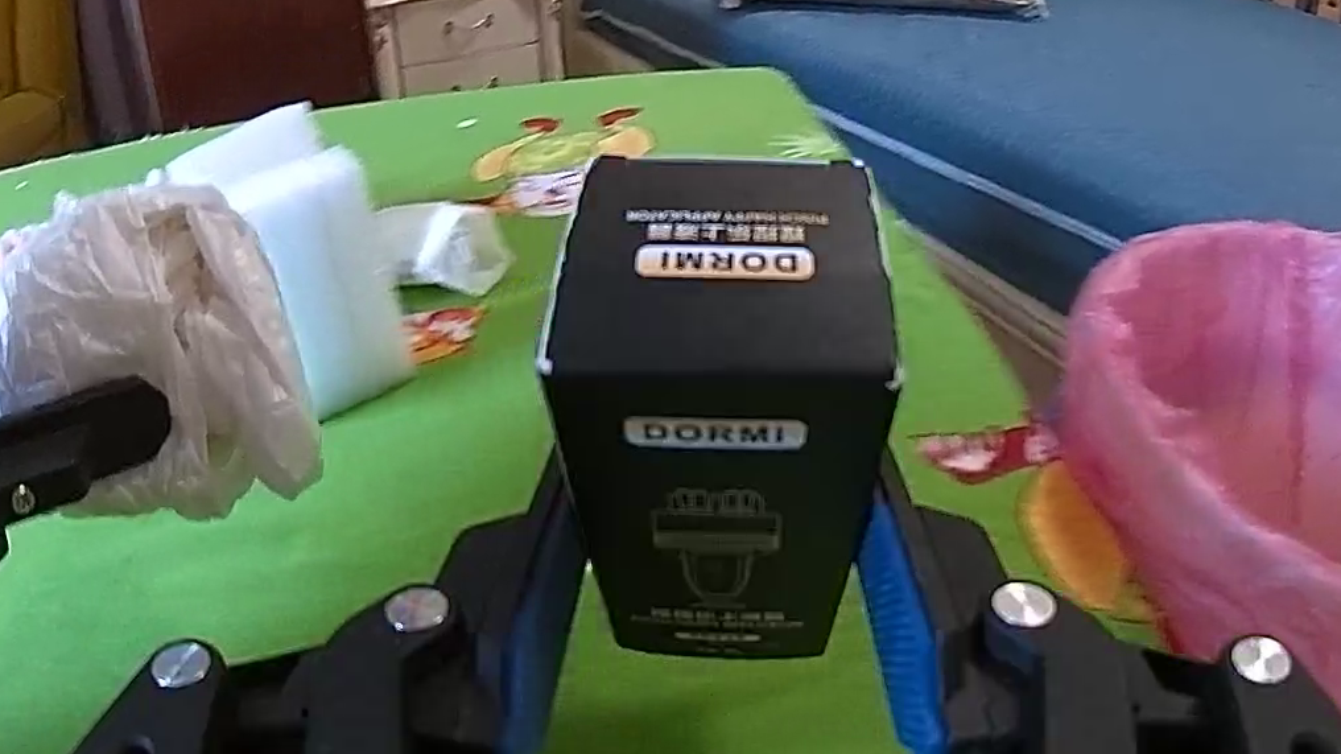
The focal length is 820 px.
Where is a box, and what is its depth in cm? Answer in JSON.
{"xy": [721, 354], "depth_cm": 7.6}
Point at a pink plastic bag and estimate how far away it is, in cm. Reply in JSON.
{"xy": [1321, 444], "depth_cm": 29.7}
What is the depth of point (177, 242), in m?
0.130
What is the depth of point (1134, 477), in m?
0.190
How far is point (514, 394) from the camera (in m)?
0.258
